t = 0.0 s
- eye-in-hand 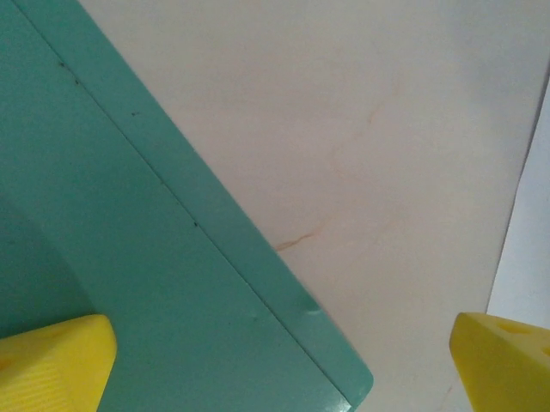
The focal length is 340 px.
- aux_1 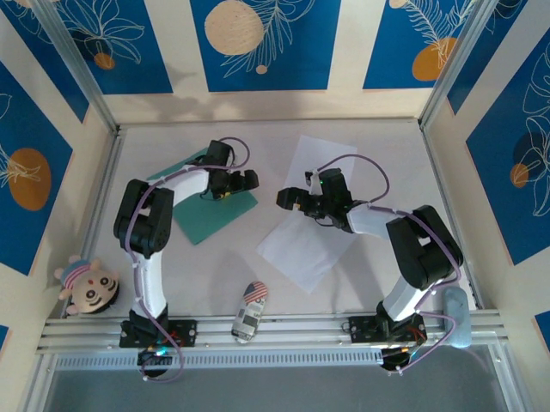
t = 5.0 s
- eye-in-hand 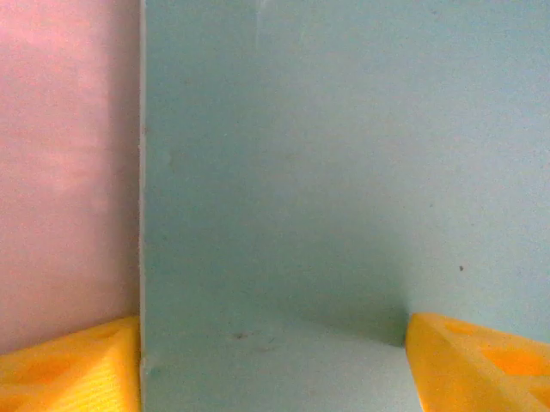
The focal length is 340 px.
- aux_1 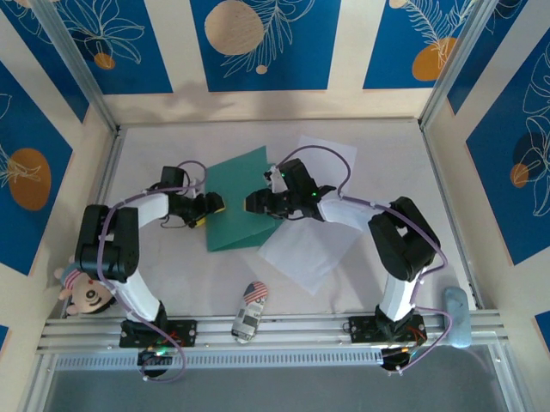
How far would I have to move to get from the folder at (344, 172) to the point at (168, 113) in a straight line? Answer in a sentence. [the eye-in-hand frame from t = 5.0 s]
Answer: The actual distance between the folder at (344, 172) and the point at (168, 113) is close to 2.0 inches.
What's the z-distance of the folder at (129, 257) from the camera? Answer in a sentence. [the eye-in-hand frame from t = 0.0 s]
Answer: The range from the camera to the folder at (129, 257) is 3.7 inches.
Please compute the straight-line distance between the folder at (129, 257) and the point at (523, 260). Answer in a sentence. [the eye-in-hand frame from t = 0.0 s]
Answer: The actual distance between the folder at (129, 257) and the point at (523, 260) is close to 7.4 inches.
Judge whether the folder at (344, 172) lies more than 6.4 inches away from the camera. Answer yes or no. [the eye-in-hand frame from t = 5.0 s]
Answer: No
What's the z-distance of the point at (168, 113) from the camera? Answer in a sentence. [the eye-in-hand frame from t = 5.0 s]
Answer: The image puts the point at (168, 113) at a depth of 3.3 inches.
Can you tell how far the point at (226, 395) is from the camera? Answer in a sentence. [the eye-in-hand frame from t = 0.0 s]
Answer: The range from the camera to the point at (226, 395) is 4.3 inches.
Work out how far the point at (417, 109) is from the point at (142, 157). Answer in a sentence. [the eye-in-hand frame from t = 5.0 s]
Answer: Measured in 3D, the distance from the point at (417, 109) to the point at (142, 157) is 3.2 inches.
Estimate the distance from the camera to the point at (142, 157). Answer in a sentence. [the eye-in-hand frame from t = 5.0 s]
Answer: The depth of the point at (142, 157) is 3.3 inches.
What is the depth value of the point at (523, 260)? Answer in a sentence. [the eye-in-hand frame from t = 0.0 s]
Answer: The camera is separated from the point at (523, 260) by 6.8 inches.
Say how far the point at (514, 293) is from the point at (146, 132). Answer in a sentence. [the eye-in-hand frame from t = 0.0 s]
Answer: The direct distance between the point at (514, 293) and the point at (146, 132) works out to 7.4 inches.
